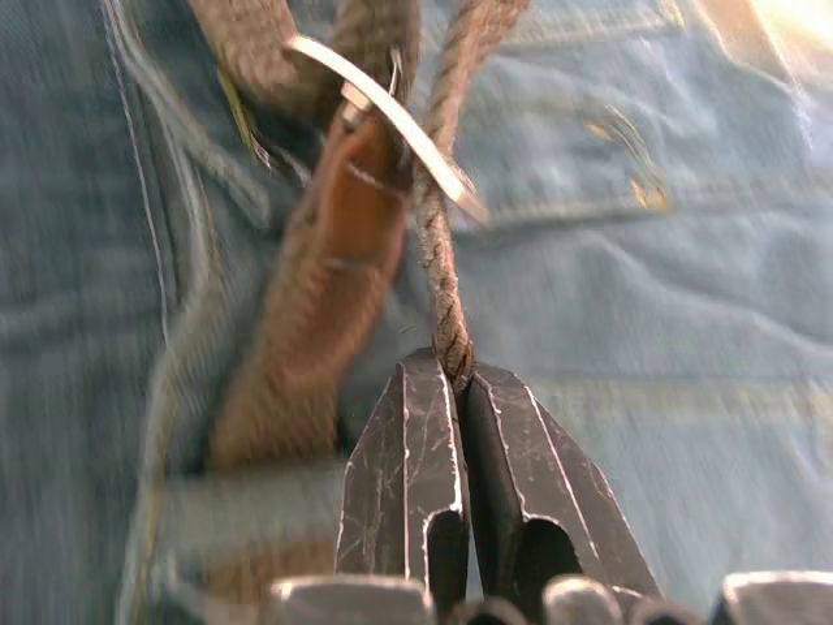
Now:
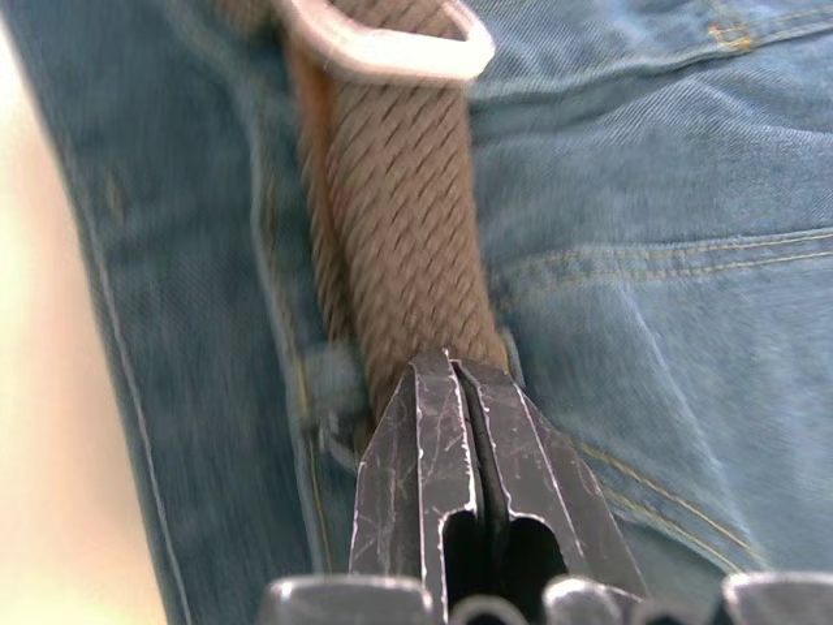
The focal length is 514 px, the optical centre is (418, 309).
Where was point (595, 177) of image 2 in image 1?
[489, 317]
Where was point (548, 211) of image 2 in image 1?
hidden
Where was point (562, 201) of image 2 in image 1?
hidden
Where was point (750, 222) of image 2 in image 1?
[631, 373]
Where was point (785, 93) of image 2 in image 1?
[684, 255]
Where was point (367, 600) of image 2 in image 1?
on the gripper
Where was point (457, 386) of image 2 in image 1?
on the gripper
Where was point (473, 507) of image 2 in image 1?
on the gripper
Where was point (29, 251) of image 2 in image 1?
out of view
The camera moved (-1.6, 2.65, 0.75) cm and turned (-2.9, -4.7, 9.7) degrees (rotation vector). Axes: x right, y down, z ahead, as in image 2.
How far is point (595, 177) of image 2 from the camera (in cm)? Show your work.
Match in image 1: (489, 317)
Lens distortion: small
Corrected for the turn = (489, 317) rotated by (2.9, 4.7, -9.7) degrees = (531, 275)
Shift in y = 275 − 177 = 98 px
Pixels from centre = 275 − 309 = -34 px
Depth = (focal length × move down − pixels from centre × move ahead) ÷ shift = (514 × 2.65 − (-34) × 0.75) ÷ 98 = (1362.1 − (-25.5)) ÷ 98 = 1387.6 ÷ 98 = 14.2 cm
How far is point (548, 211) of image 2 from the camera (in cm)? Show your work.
Match in image 1: hidden, so can't triangulate
Depth by eye ≈ 13.1 cm
